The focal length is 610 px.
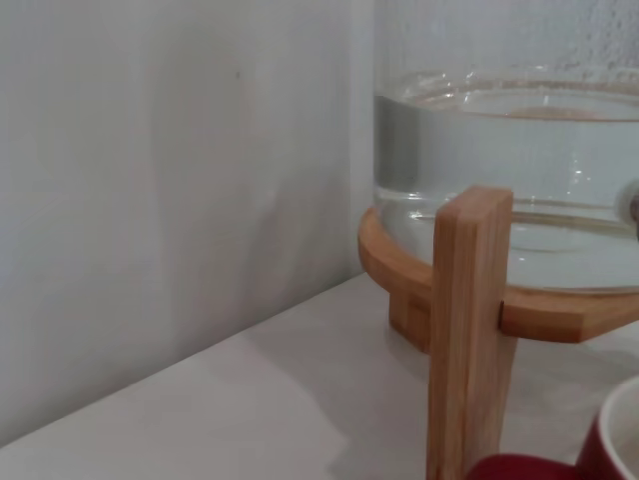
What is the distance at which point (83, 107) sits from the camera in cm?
30.5

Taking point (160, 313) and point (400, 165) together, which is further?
point (160, 313)

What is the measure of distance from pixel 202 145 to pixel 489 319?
213 millimetres

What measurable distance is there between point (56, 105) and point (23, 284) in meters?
0.09

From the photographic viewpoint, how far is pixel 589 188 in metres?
0.22

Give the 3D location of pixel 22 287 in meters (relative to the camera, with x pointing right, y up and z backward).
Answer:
(-0.148, -0.023, -0.313)

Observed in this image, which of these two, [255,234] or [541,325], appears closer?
[541,325]

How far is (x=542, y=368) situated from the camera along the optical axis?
35.6 centimetres

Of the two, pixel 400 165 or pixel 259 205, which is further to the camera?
pixel 259 205

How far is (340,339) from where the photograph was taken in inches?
15.38

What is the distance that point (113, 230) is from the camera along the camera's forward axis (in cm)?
33.8

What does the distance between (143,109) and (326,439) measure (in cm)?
19.7

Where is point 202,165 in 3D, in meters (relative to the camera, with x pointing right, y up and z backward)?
(-0.066, 0.046, -0.365)

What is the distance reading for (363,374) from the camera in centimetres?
35.5

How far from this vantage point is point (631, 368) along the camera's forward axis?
0.35 m

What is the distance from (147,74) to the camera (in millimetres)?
323

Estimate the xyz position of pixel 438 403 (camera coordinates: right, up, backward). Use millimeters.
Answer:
(44, -56, -211)

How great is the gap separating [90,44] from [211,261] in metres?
0.15

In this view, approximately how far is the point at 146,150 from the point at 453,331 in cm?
21.0

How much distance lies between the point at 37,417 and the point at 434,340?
245 mm

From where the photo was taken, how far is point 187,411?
1.086 ft
